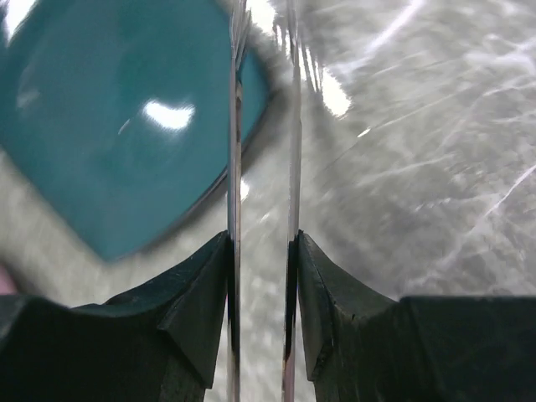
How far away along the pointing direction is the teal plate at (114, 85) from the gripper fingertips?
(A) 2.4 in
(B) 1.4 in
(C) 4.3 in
(C)
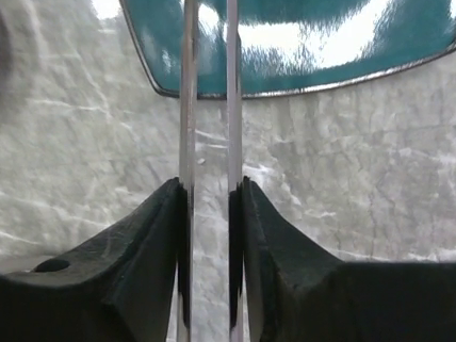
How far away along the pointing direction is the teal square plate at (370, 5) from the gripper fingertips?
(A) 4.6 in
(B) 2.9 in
(A)
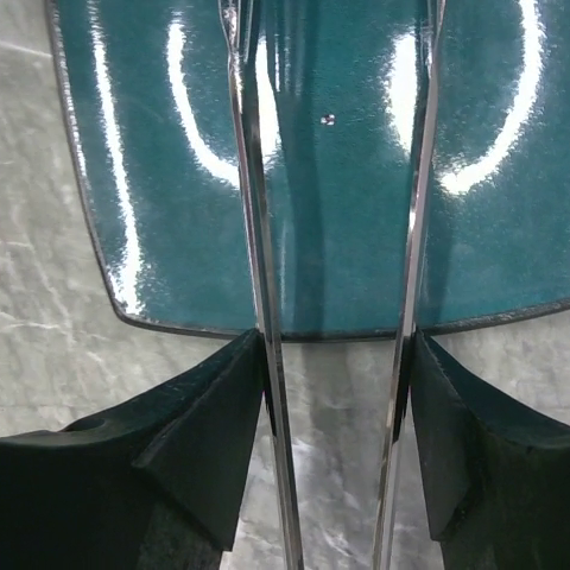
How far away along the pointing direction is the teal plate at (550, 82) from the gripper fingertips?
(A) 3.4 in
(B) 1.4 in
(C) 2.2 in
(C)
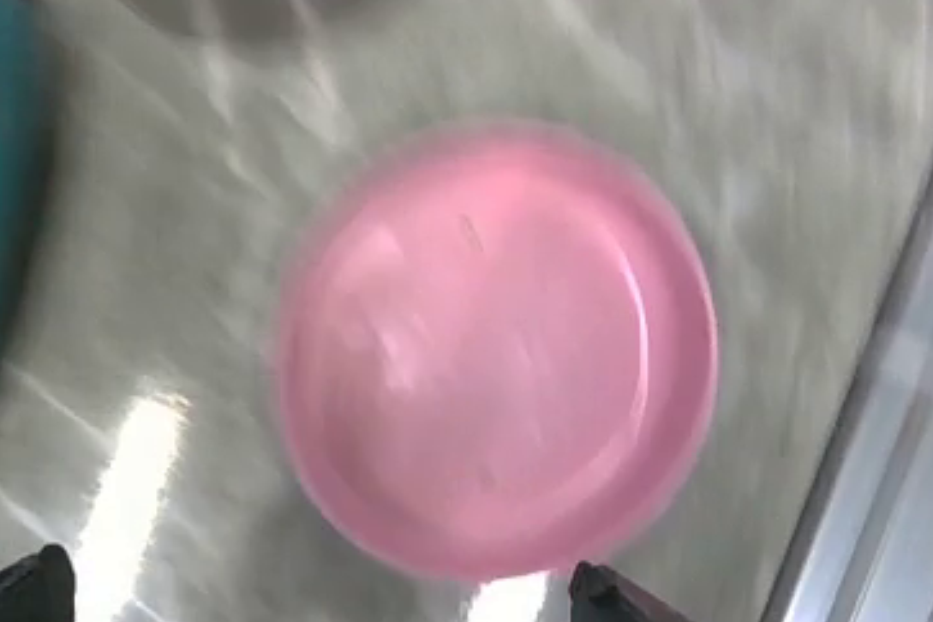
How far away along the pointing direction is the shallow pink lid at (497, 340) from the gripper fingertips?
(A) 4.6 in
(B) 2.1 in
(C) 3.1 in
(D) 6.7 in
(A)
